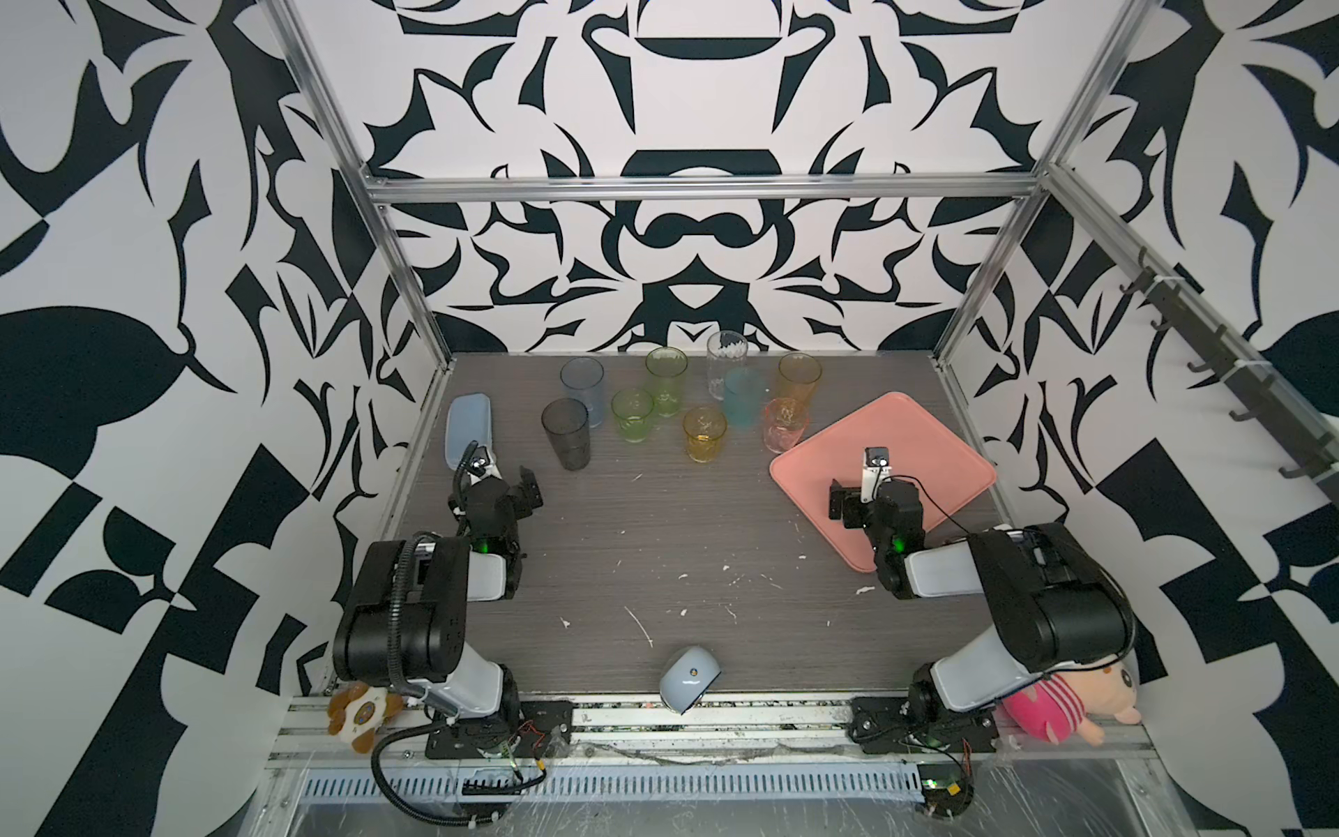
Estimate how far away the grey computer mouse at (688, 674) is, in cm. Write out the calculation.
Actual span ≈ 9.5 cm
Edges: (663, 699), (713, 649)
Span in the image = √((713 - 663)² + (699 - 649)²) = 71 px
Focal length ≈ 530 px
Depth = focal length × actual span / span in the image = 530 × 9.5 / 71 = 70.9 cm
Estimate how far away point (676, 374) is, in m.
1.024
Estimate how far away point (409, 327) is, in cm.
116.2
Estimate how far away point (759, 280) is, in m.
1.147
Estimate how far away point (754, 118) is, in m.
0.884
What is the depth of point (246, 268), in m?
0.703
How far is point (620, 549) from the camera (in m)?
0.948
